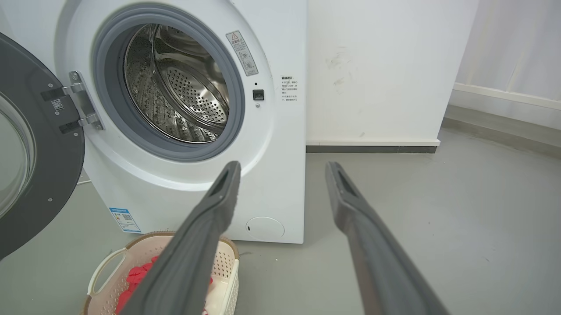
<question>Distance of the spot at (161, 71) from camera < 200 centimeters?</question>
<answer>Yes.</answer>
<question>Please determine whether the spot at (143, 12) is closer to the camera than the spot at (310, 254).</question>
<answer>Yes.</answer>
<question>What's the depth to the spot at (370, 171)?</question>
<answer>The camera is 100.2 centimeters from the spot at (370, 171).</answer>
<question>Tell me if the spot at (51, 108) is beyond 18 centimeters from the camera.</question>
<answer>Yes.</answer>
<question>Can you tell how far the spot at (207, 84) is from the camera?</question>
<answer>Estimated at 82.0 centimeters.</answer>
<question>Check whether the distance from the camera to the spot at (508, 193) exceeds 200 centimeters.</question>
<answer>No.</answer>
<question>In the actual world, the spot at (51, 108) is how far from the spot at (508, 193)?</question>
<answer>About 146.5 centimeters, straight-line.</answer>
